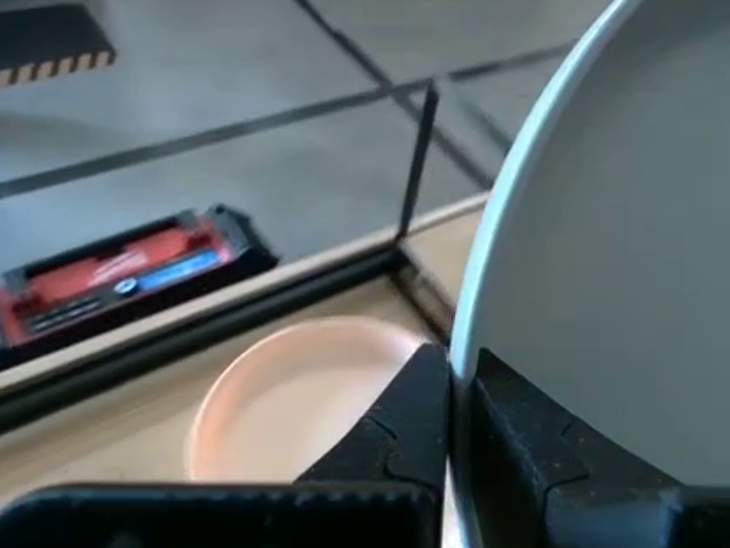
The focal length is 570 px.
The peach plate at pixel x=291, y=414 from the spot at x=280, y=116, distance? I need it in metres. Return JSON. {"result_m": 1.88}
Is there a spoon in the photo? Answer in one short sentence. No, there is no spoon in view.
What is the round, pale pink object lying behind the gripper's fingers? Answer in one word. Plate
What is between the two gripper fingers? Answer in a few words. The rim of a pale, bluish-grey dish
